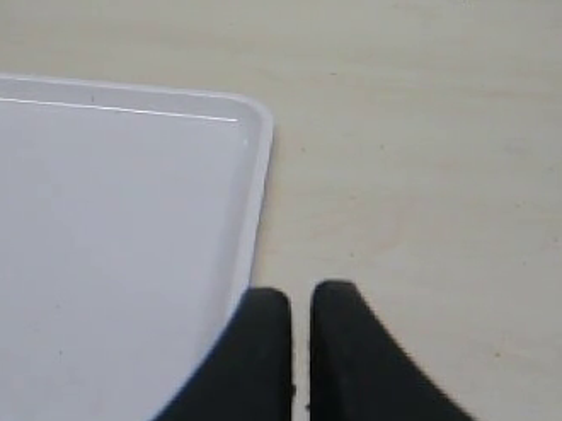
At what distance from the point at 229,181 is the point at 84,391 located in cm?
15.7

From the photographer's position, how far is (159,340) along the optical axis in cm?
38.0

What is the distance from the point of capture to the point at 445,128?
0.526 metres

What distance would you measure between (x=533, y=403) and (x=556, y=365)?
25 mm

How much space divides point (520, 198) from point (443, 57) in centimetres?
16.2

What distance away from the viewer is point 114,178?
46.7 cm

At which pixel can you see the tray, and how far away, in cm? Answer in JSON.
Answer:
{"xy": [16, 254], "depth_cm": 41.5}

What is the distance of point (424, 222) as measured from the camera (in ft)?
1.487

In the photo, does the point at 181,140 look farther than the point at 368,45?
No

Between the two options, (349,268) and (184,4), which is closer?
(349,268)

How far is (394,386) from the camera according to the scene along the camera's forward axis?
8.7 centimetres

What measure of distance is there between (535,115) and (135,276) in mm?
287

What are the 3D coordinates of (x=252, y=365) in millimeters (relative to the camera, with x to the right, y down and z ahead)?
(-3, 17, 91)

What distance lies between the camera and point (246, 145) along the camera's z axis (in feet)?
1.625

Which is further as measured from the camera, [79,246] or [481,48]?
[481,48]

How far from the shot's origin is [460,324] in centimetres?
39.9

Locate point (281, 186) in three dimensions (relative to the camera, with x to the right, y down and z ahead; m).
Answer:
(0.000, -0.013, 0.471)

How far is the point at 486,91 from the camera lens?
56.4 centimetres
